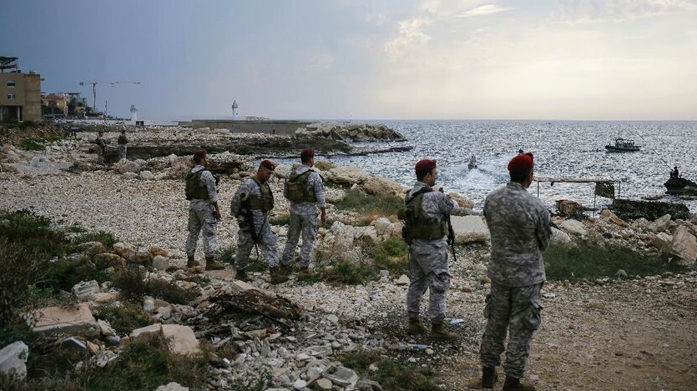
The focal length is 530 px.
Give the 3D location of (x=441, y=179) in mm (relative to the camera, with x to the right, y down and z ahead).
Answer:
(5647, -967, 32497)

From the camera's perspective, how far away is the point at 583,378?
4961 mm

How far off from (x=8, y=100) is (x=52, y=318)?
5329 cm

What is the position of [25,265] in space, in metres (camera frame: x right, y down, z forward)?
(-2.86, 0.62, 4.74)

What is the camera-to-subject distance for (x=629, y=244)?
12.0m

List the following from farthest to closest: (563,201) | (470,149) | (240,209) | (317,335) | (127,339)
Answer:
(470,149) > (563,201) > (240,209) > (317,335) > (127,339)

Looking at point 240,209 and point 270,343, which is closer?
point 270,343

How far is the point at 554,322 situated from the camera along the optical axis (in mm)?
6665

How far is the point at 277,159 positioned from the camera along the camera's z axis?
41831 millimetres

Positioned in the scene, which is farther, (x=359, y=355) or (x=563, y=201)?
(x=563, y=201)

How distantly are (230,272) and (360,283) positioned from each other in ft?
6.91

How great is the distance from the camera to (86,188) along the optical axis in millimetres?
17719

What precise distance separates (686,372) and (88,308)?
578cm

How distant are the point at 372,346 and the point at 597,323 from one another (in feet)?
9.99

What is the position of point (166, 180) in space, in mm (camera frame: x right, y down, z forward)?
(-6831, -564, 20066)

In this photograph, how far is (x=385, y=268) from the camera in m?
8.98

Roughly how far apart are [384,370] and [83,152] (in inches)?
1272

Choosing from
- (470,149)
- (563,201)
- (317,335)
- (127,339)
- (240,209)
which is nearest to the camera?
(127,339)

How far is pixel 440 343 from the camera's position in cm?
577

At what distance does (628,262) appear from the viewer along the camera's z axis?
10110mm

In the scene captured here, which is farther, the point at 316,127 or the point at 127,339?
the point at 316,127

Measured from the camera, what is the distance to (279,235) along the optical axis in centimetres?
1140

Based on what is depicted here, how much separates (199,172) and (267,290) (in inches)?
88.7
